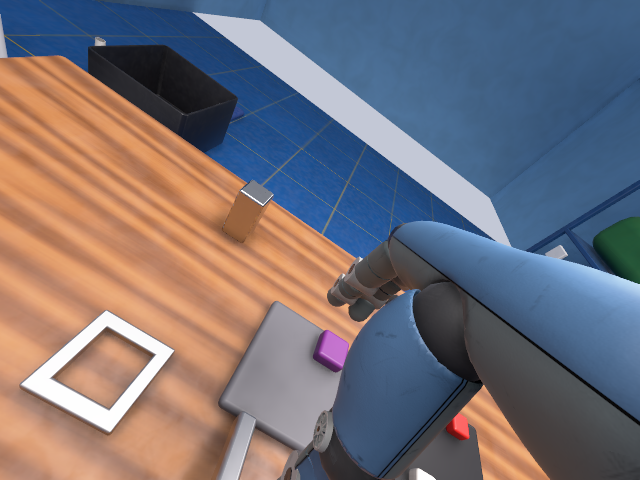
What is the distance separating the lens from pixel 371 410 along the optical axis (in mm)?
112

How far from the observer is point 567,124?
179.62 inches

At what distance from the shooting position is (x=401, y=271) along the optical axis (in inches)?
6.38

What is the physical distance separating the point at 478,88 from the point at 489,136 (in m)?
0.84

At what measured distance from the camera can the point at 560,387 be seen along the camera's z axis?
6.4 centimetres

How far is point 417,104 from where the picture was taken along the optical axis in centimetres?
498.5

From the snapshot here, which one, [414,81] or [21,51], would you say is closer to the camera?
[21,51]

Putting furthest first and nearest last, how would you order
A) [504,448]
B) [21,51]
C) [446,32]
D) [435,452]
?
1. [446,32]
2. [21,51]
3. [504,448]
4. [435,452]

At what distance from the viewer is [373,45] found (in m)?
4.68

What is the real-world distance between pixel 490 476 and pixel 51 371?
0.69m

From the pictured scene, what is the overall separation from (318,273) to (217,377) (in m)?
0.29

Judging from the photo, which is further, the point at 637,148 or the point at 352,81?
the point at 352,81

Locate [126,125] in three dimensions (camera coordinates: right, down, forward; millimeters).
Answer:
(-402, -238, 586)

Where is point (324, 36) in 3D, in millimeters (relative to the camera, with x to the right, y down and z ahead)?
(77, -3466, 4801)

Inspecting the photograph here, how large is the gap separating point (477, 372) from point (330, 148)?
3.12m

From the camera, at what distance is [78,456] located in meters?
0.28

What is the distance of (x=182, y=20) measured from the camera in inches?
123.45

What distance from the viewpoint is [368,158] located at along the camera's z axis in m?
3.45

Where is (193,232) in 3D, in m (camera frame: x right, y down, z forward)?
(-0.227, -0.013, 0.506)

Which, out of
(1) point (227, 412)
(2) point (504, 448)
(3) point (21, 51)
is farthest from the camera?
(3) point (21, 51)

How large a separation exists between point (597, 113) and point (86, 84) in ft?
20.62

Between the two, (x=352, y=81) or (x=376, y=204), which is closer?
(x=376, y=204)

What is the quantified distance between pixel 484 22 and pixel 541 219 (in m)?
3.01
